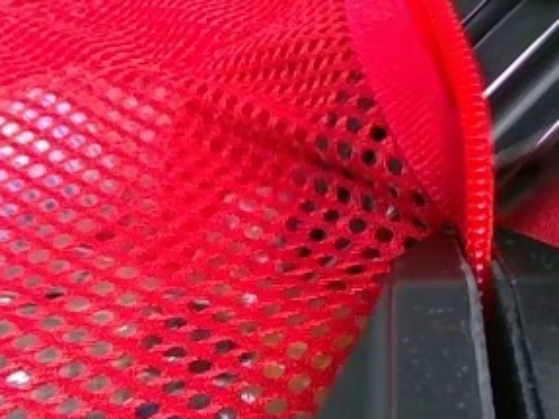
What is the distance between the surface at 499,380 and the surface at 201,326, measured point to point? Round it. Reply in plain English. Roughly 5 centimetres.
What is the distance between the surface at 464,59 and the surface at 318,308, measured point to point? Round it. Reply in plain English. Roughly 4 centimetres.
What is the distance between the surface at 341,414 and the surface at 355,57, measured point to point? Round it. Reply in plain English. Roughly 7 centimetres.
Which is further into the scene, the surface at 499,380 or the surface at 464,59? Reply in plain English. The surface at 464,59 sits farther back.
From the camera, how far is the surface at 201,326? Round it. Reply in plain English. Close to 10 centimetres.
Work out how far the surface at 341,414 is from the camera's viewpoint. Round it. Reply in plain English. 6 centimetres from the camera.
I want to know how far the surface at 355,57 is from the camera. Round it. Reply in plain English. 12 centimetres from the camera.
